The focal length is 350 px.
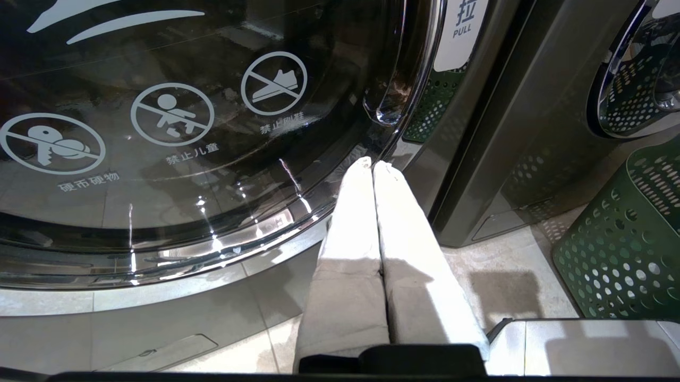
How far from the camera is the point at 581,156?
0.58 meters

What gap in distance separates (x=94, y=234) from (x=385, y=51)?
1.029ft

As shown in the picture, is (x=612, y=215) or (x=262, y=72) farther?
(x=612, y=215)

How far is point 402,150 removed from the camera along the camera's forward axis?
1.260 ft

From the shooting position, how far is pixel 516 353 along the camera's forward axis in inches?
18.42

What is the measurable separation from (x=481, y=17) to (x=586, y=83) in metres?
0.21

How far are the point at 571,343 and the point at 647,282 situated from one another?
0.666 feet

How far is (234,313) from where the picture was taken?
54.5 centimetres

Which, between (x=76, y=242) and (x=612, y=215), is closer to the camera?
(x=76, y=242)

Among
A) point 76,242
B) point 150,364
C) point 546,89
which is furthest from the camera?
point 150,364

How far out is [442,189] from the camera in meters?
0.63

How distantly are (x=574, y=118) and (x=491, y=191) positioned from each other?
0.558ft

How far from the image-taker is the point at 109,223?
12.13 inches

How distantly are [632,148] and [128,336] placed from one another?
83.4 cm

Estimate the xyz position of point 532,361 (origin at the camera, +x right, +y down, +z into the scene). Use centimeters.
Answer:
(25.0, 21.9, 45.4)

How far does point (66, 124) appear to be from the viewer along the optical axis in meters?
0.22

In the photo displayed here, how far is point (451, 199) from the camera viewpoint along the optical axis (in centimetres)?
64.6

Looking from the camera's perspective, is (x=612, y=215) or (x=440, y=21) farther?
(x=612, y=215)

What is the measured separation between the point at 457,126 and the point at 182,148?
1.005 ft

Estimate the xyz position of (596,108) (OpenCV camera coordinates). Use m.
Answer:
(0.337, -0.113, 0.459)

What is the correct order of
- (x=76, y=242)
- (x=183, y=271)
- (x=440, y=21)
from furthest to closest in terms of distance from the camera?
(x=183, y=271)
(x=76, y=242)
(x=440, y=21)

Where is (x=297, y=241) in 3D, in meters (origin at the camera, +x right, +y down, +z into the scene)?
(-0.052, 0.057, 0.422)

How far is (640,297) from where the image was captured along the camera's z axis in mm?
563
